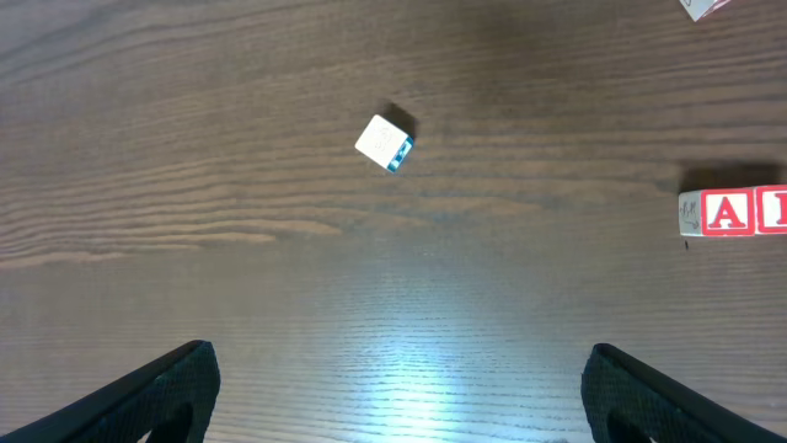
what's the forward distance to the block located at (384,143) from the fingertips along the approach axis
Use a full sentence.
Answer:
Along the tool axis, the block located at (384,143) sits beyond the tool tip by 8.7 inches.
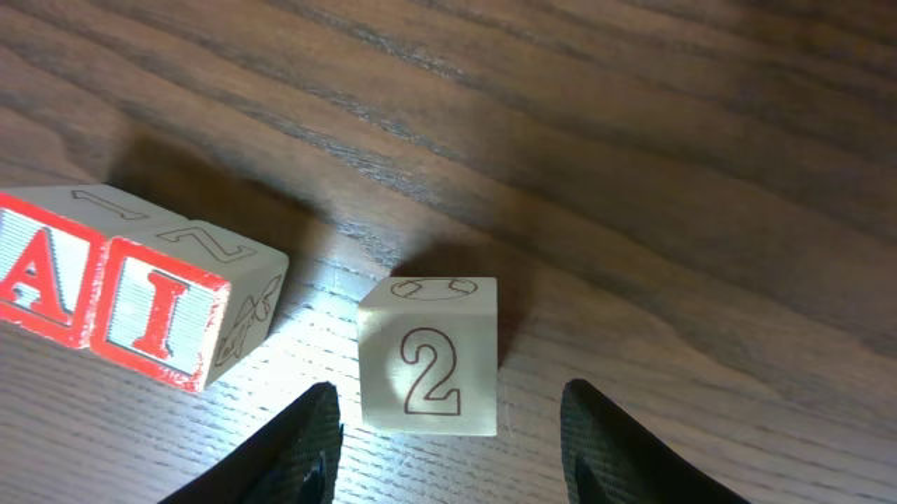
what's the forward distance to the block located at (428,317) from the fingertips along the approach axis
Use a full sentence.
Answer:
Along the tool axis, the block located at (428,317) sits beyond the tool tip by 0.4 inches.
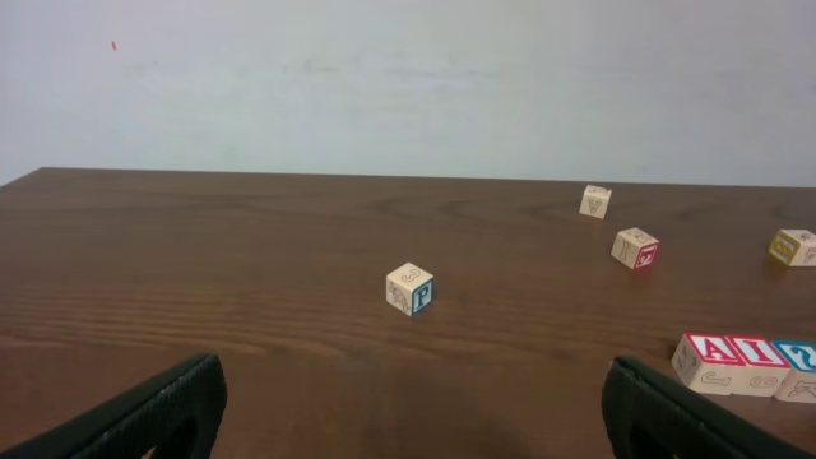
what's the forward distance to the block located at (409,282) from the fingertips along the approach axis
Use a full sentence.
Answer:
Along the tool axis, the block located at (409,282) sits beyond the tool tip by 9.0 inches.
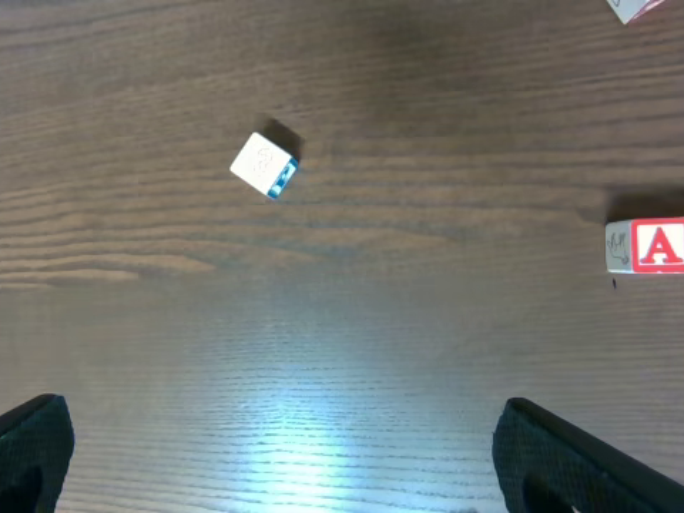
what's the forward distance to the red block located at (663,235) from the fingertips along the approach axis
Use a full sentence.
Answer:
Along the tool axis, the red block located at (663,235) sits beyond the tool tip by 6.2 inches.
